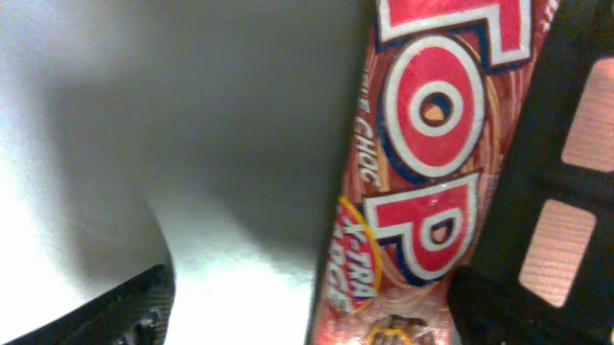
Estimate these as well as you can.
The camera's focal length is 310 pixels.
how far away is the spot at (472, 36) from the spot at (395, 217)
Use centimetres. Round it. ~5 cm
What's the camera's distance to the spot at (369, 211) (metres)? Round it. 0.08 m or so.
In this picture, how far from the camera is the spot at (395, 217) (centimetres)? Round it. Somewhere near 8 cm.
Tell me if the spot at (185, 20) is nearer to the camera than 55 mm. no
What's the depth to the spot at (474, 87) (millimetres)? 74 mm, roughly.
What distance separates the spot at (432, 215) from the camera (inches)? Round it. About 3 in from the camera.
